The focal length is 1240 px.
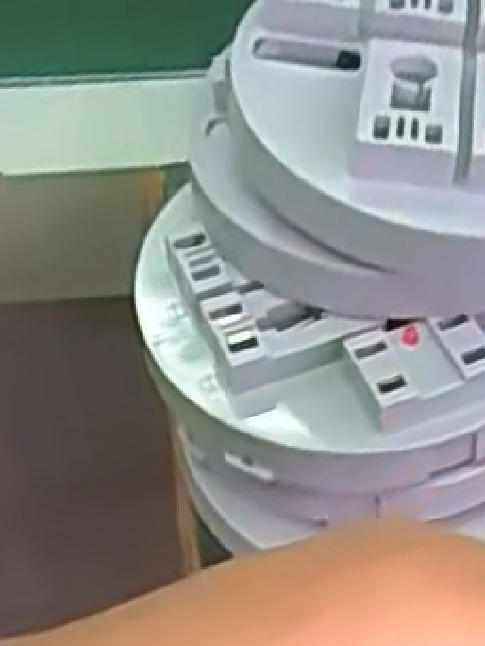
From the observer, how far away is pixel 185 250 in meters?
0.296

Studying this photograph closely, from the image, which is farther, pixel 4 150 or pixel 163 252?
pixel 4 150

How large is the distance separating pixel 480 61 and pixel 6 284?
0.670 feet

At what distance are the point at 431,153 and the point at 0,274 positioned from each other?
205 mm

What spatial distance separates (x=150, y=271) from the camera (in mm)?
300

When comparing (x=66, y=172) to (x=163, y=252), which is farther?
(x=66, y=172)

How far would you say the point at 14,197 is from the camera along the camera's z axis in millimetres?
394

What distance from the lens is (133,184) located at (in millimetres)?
395

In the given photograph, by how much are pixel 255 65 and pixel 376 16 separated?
0.029 meters

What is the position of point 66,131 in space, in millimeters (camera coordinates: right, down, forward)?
(-53, -57, 395)

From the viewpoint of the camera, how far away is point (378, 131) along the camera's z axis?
0.256m

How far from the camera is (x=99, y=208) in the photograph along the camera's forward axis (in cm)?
40.0

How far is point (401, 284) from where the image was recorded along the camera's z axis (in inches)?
10.54

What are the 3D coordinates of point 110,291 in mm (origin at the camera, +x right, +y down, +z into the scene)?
(-45, -10, 434)

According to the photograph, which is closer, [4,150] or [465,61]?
[465,61]

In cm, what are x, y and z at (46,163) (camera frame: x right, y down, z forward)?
(-5.9, -4.8, 39.4)

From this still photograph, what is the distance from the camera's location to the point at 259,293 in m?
0.285

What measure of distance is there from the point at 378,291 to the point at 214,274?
1.60 inches

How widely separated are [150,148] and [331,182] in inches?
5.63

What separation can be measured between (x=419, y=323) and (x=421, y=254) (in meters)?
0.023

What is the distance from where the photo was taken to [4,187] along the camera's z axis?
392 mm
